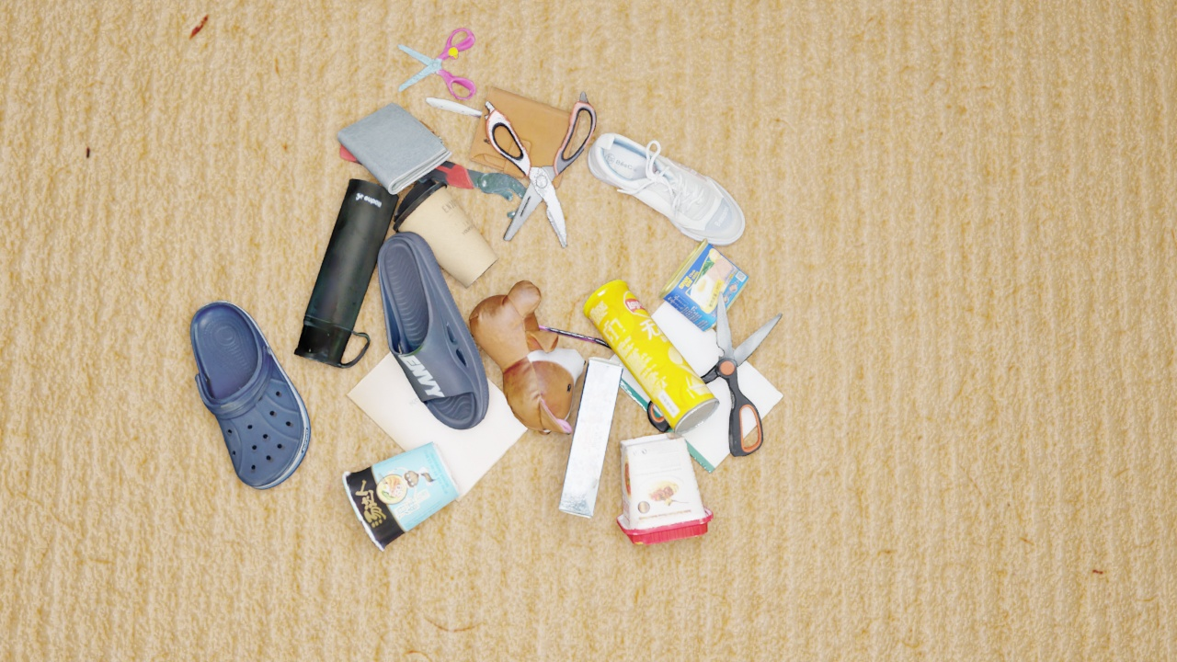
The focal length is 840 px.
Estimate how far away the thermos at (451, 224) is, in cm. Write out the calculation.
Edges: (405, 196), (492, 265)
Real span across the line of sight ≈ 14.7 cm
Span in pixels = √((492 - 405)² + (265 - 196)²) = 111 px
Distance = focal length · real span / span in pixels = 840 · 14.7 / 111 = 111.2 cm
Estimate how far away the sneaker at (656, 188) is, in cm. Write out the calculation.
Edges: (596, 139), (742, 234)
Real span across the line of sight ≈ 23.8 cm
Span in pixels = √((742 - 596)² + (234 - 139)²) = 174 px
Distance = focal length · real span / span in pixels = 840 · 23.8 / 174 = 114.9 cm
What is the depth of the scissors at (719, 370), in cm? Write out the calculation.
Edges: (781, 316), (729, 450)
Real span across the line of sight ≈ 19.2 cm
Span in pixels = √((781 - 729)² + (450 - 316)²) = 144 px
Distance = focal length · real span / span in pixels = 840 · 19.2 / 144 = 112.0 cm
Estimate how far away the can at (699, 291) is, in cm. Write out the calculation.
Edges: (728, 259), (683, 315)
Real span across the line of sight ≈ 9.8 cm
Span in pixels = √((728 - 683)² + (315 - 259)²) = 72 px
Distance = focal length · real span / span in pixels = 840 · 9.8 / 72 = 114.3 cm
